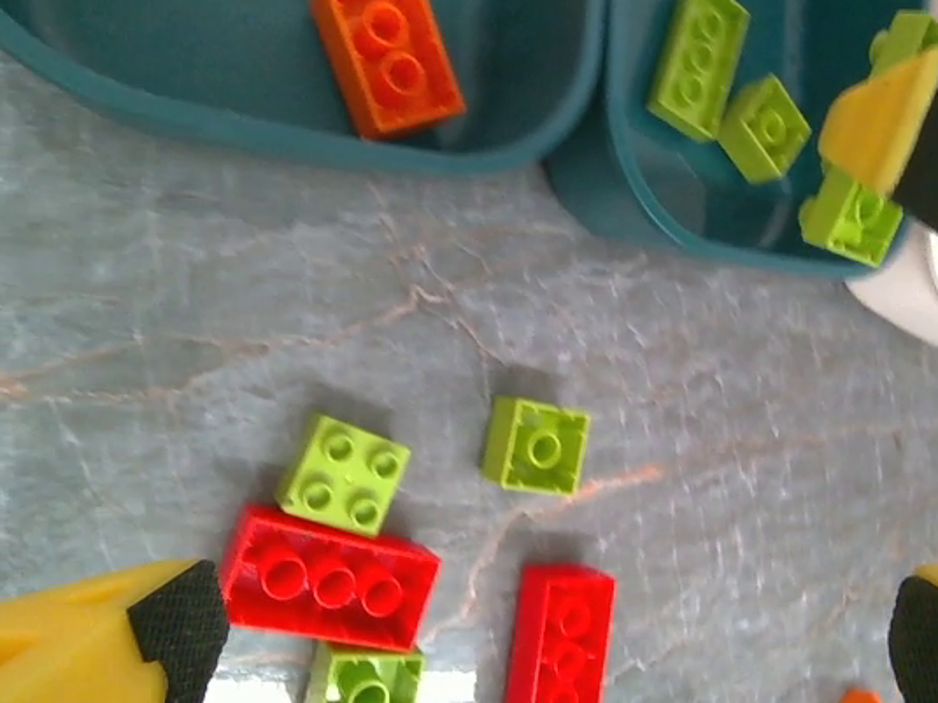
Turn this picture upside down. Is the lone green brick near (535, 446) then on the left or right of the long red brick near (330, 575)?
left

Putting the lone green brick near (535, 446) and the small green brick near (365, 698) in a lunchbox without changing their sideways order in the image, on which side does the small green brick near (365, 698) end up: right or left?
left

